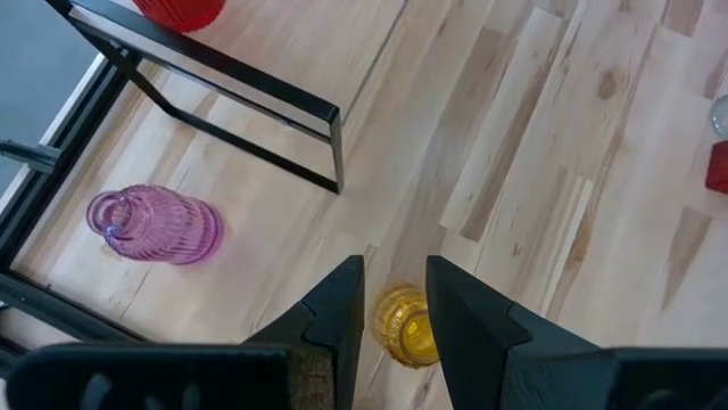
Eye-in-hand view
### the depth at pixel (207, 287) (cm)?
About 35.8 centimeters.

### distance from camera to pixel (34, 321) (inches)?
13.6 inches.

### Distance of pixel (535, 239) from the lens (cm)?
It's roughly 37.4 centimeters from the lens.

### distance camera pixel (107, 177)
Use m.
Roughly 0.373 meters from the viewpoint.

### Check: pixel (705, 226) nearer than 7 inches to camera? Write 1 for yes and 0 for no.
0

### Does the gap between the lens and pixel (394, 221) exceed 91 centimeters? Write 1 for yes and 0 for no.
0

